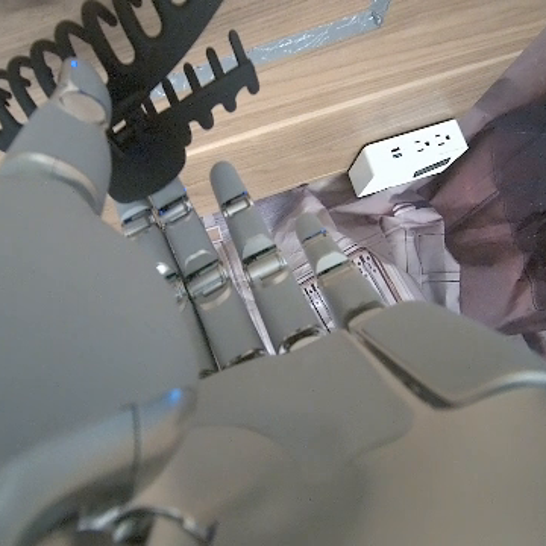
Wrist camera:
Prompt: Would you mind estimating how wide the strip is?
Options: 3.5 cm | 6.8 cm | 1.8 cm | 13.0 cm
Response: 6.8 cm

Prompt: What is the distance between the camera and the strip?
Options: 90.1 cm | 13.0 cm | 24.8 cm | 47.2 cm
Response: 47.2 cm

